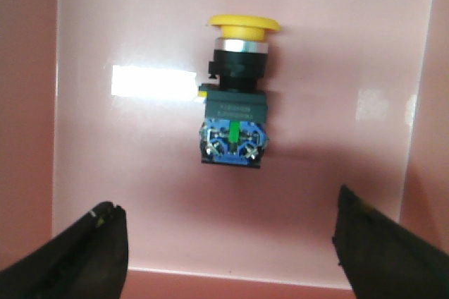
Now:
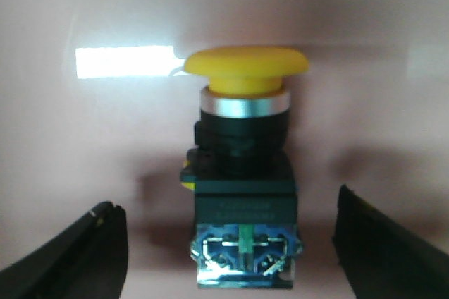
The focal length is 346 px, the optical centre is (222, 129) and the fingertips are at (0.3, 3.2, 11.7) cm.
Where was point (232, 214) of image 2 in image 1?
[227, 113]
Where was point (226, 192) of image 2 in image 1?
[225, 99]
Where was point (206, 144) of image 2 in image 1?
[216, 70]
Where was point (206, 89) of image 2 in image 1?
[219, 38]
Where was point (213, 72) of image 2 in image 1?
[224, 22]
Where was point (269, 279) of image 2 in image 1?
[246, 161]
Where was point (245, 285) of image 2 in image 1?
[231, 162]
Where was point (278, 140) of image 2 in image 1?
[259, 70]
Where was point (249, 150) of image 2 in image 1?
[241, 73]
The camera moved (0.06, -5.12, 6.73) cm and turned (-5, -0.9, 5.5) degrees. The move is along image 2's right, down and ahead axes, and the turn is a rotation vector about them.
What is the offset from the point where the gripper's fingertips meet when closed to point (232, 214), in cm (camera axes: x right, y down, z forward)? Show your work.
Same point in image 1: (227, 113)
Lens distortion: small
Without the rotation = (227, 113) rotated by (5, 0.9, -5.5) degrees = (229, 82)
Disparity in y = 82 − 214 = -132 px
Pixels from centre = 82 − 129 = -47 px
Depth = (focal length × move down − pixels from centre × move ahead) / disparity = (346 × (-5.12) − (-47) × 6.73) / (-132) = (-1771.52 − (-316.31)) / (-132) = -1455.21 / (-132) = 11.0 cm
Right of the camera = (x − centre x) × depth / focal length = (232 − 222) × 11.0 / 346 = 0.3 cm
Down from the camera = (y − centre y) × depth / focal length = (214 − 129) × 11.0 / 346 = 2.7 cm
From the fingertips = (right, down, depth) − fingertips = (0.3, 2.7, 11.0) − (0.3, 3.2, 11.7) = (0.0, -0.5, -0.7) cm
Between the fingers? yes
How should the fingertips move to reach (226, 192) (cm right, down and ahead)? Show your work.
Same point in image 1: (225, 99)
Lens distortion: small
Without the rotation = (225, 99) rotated by (5, 0.9, -5.5) degrees = (226, 68)
Disparity in y = 68 − 192 = -124 px
Pixels from centre = 68 − 129 = -61 px
Depth = (focal length × move down − pixels from centre × move ahead) / disparity = (346 × (-5.12) − (-61) × 6.73) / (-124) = (-1771.52 − (-410.53)) / (-124) = -1360.99 / (-124) = 11.0 cm
Right of the camera = (x − centre x) × depth / focal length = (226 − 222) × 11.0 / 346 = 0.1 cm
Down from the camera = (y − centre y) × depth / focal length = (192 − 129) × 11.0 / 346 = 2.0 cm
From the fingertips = (right, down, depth) − fingertips = (0.1, 2.0, 11.0) − (0.3, 3.2, 11.7) = (-0.2, -1.2, -0.7) cm
Between the fingers? maybe
